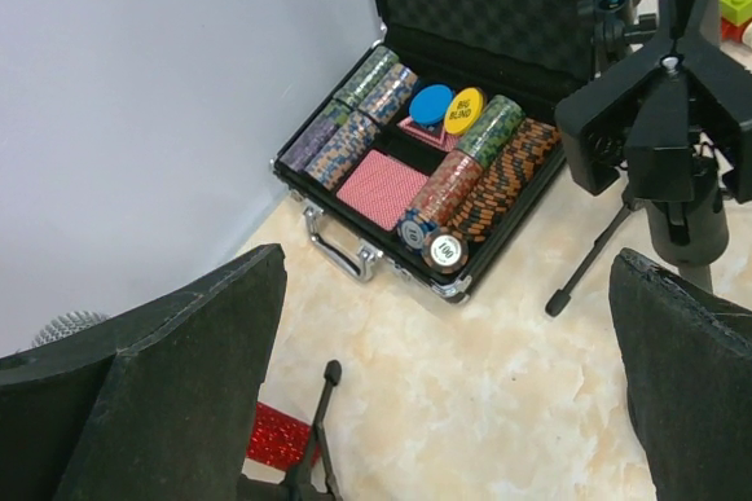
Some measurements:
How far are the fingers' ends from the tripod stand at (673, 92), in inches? The tripod stand at (673, 92) is 2.8 in away.
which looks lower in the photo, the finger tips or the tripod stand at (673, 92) The finger tips are lower in the photo.
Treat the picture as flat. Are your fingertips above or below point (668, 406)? In the picture, the fingertips are above point (668, 406).
